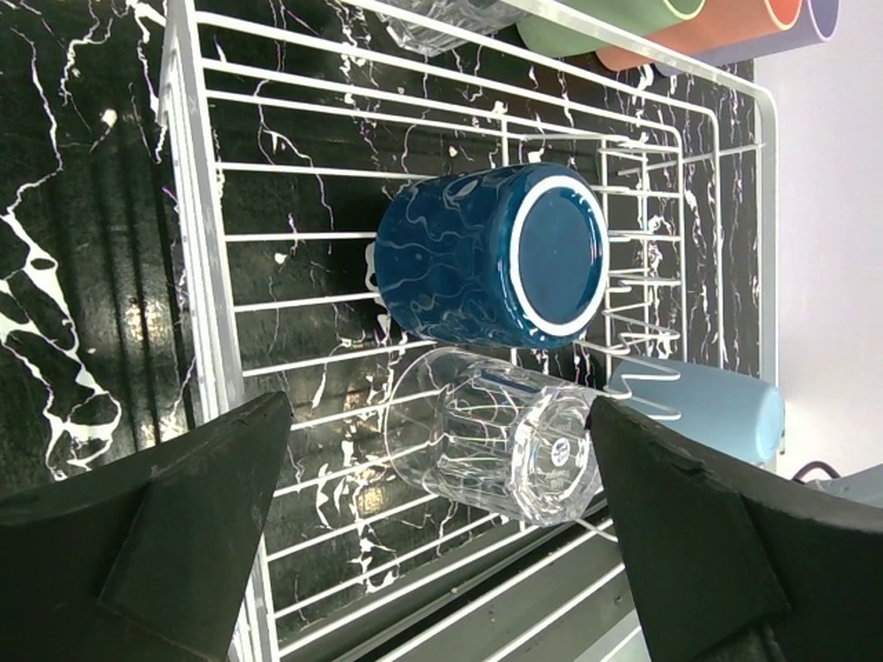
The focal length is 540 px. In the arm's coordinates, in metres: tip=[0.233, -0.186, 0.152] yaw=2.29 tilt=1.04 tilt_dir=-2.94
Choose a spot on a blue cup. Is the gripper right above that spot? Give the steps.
Blue cup: pixel (491, 255)
Spot straight below the gripper: (247, 370)
Error right in the picture: about 0.060 m
Error up in the picture: about 0.050 m
Picture right, in the arm's axes = (cos(yaw), sin(yaw)) = (cos(2.29), sin(2.29)) = (-0.659, 0.752)
Picture up, in the arm's axes = (-sin(yaw), cos(yaw)) = (-0.752, -0.659)
Move = error right * picture right + error up * picture up = 0.060 * (-0.659, 0.752) + 0.050 * (-0.752, -0.659) = (-0.077, 0.012) m
Target = tip + move = (0.233, -0.186) + (-0.077, 0.012) = (0.156, -0.174) m
Distance to move = sqrt((-0.077)^2 + 0.012^2) = 0.078 m
Lined up (within 0.02 m)? 0.078 >= 0.02, so no
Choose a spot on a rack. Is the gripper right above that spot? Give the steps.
Rack: pixel (632, 159)
Spot straight below the gripper: (247, 370)
Error right in the picture: about 0.324 m
Error up in the picture: about 0.167 m
Picture right, in the arm's axes = (cos(yaw), sin(yaw)) = (cos(2.29), sin(2.29)) = (-0.659, 0.752)
Picture up, in the arm's axes = (-sin(yaw), cos(yaw)) = (-0.752, -0.659)
Move = error right * picture right + error up * picture up = 0.324 * (-0.659, 0.752) + 0.167 * (-0.752, -0.659) = (-0.339, 0.134) m
Target = tip + move = (0.233, -0.186) + (-0.339, 0.134) = (-0.106, -0.052) m
Distance to move = sqrt((-0.339)^2 + 0.134^2) = 0.365 m
Lined up (within 0.02 m)? 0.365 >= 0.02, so no
